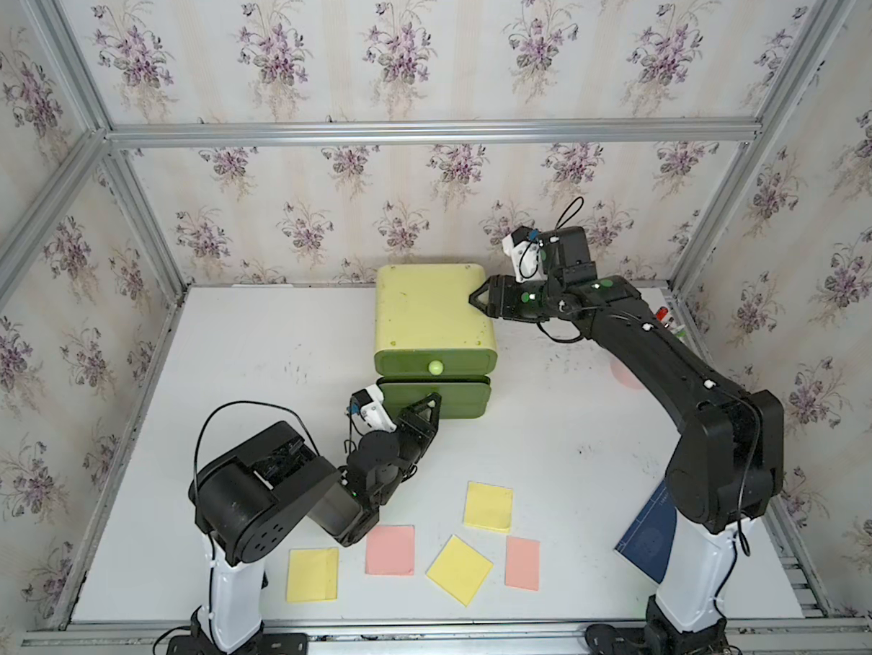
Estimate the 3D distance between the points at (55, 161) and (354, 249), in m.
0.57
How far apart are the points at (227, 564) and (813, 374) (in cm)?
96.5
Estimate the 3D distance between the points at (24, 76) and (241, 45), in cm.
32.1
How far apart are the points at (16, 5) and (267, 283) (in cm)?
64.9
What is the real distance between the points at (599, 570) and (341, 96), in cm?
91.2
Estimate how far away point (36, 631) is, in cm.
79.9
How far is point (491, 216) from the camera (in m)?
1.15
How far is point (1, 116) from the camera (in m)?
0.76
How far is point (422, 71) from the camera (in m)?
0.92
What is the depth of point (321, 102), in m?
0.95
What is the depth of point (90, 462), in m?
0.94
